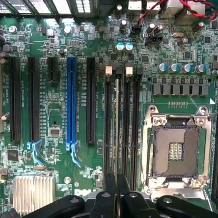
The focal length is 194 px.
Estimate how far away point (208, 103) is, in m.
0.21
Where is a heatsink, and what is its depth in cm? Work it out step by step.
Location: (33, 189)
Edge pixels: (13, 195), (54, 195)
Apparent size = 54 − 13 = 41 px
True size ≈ 4.6 cm
Depth = focal length × true size / apparent size = 194 × 4.6 / 41 = 21.8 cm
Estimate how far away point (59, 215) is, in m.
0.08
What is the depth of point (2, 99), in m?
0.21
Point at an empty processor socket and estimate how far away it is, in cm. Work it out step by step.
Location: (175, 150)
Edge pixels: (142, 151), (209, 153)
Apparent size = √((209 − 142)² + (153 − 151)²) = 67 px
True size ≈ 7.7 cm
Depth = focal length × true size / apparent size = 194 × 7.7 / 67 = 22.3 cm
